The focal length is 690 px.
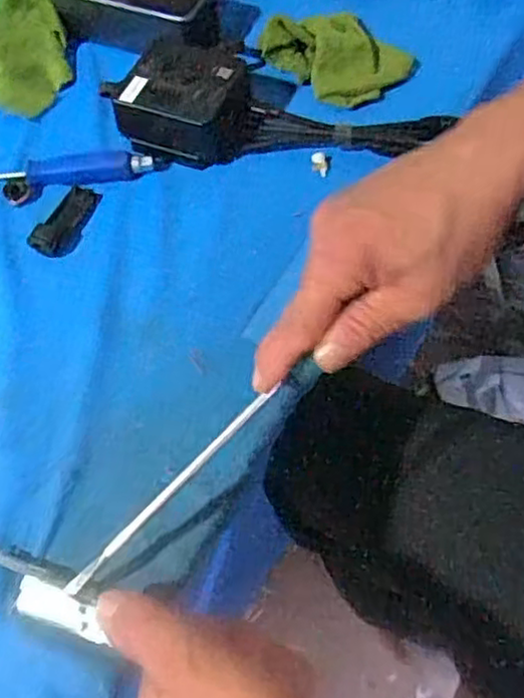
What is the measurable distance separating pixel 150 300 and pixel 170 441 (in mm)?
97

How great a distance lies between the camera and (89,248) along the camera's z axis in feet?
1.53

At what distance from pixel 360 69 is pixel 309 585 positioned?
0.66 m

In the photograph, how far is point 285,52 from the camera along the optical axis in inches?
20.56

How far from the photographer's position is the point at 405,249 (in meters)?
0.30

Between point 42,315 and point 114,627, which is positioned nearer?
point 114,627

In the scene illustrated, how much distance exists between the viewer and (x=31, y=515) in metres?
0.38

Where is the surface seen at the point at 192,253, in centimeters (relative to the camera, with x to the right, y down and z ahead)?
(-4.7, -6.5, 46.1)

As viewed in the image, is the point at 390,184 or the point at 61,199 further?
the point at 61,199

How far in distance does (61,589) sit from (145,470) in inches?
2.82

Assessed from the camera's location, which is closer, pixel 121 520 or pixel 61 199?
pixel 121 520

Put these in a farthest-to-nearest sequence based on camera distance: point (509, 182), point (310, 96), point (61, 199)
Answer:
point (310, 96) > point (61, 199) > point (509, 182)

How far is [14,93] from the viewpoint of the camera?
519mm

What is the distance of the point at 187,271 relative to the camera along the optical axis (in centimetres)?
45.4

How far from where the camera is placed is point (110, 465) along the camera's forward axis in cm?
39.7

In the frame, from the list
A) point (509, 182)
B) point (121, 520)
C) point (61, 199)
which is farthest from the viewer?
point (61, 199)

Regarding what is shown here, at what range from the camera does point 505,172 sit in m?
0.28

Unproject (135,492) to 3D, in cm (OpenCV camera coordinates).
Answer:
(-6.9, 7.6, 38.8)

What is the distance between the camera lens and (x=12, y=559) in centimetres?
36.3

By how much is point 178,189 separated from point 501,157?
256mm

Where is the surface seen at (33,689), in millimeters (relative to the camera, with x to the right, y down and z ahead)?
(-106, 156, 346)

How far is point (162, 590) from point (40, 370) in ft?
0.49

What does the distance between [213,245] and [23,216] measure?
137 millimetres
